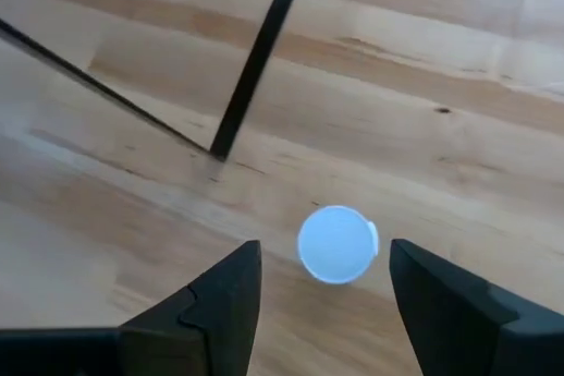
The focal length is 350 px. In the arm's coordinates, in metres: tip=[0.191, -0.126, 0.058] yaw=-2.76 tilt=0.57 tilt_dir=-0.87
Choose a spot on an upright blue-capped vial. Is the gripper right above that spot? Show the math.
Upright blue-capped vial: at (339, 244)
Spot straight below the gripper: (334, 254)
Gap right in the image ≈ 0.001 m
Gap up in the image ≈ 0.003 m
Image right, in the arm's axes = (cos(yaw), sin(yaw)) = (cos(-2.76), sin(-2.76)) = (-0.928, -0.372)
Image up, in the arm's axes = (-sin(yaw), cos(yaw)) = (0.372, -0.928)
Move = gap right × image right + gap up × image up = 0.001 × (-0.928, -0.372) + 0.003 × (0.372, -0.928) = (0.000, -0.003) m
Goal = tip + move = (0.191, -0.126) + (0.000, -0.003) = (0.191, -0.129) m
Length of the move = √(0.000² + (-0.003)²) = 0.003 m
Lined up (within 0.02 m)? 0.003 < 0.02, so yes
